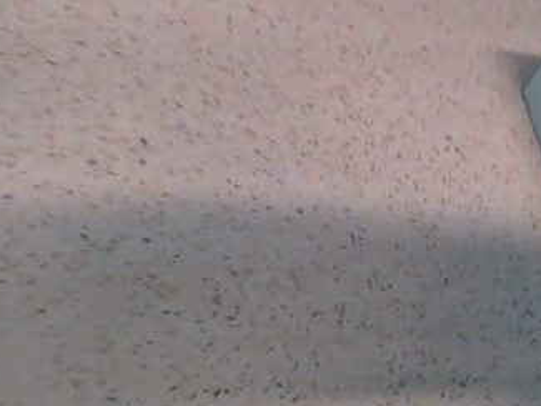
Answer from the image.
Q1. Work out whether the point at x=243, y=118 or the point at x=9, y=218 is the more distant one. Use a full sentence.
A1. Of the point at x=243, y=118 and the point at x=9, y=218, the camera is farther from the point at x=243, y=118.

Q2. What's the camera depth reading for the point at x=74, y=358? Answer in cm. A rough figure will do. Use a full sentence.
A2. Relative to the camera, the point at x=74, y=358 sits at a depth of 24 cm.

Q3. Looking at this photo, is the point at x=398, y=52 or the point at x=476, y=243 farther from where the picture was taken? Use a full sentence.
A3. Between the point at x=398, y=52 and the point at x=476, y=243, the one lying at greater depth is the point at x=398, y=52.

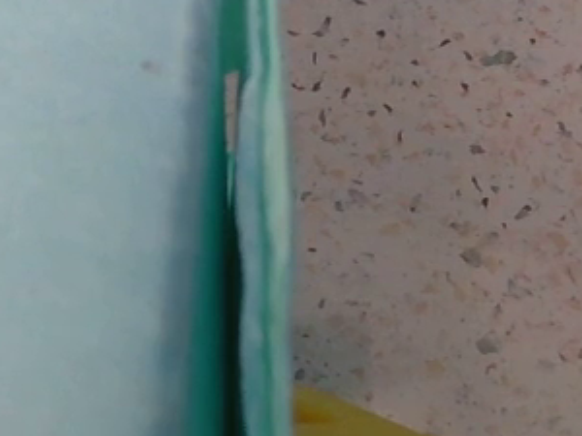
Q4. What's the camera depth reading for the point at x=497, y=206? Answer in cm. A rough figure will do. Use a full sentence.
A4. Relative to the camera, the point at x=497, y=206 sits at a depth of 16 cm.

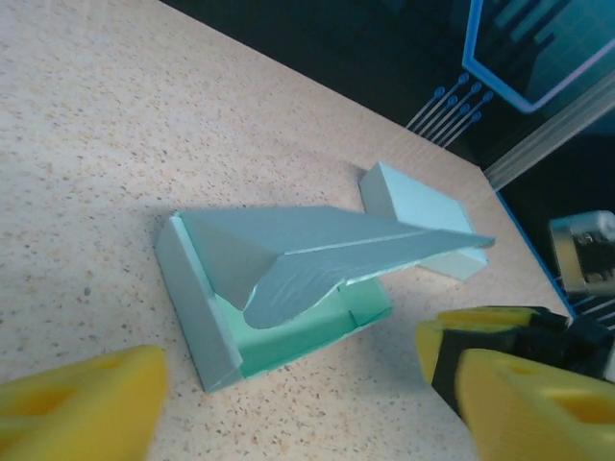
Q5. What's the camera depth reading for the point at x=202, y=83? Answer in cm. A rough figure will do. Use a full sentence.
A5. Relative to the camera, the point at x=202, y=83 sits at a depth of 41 cm.

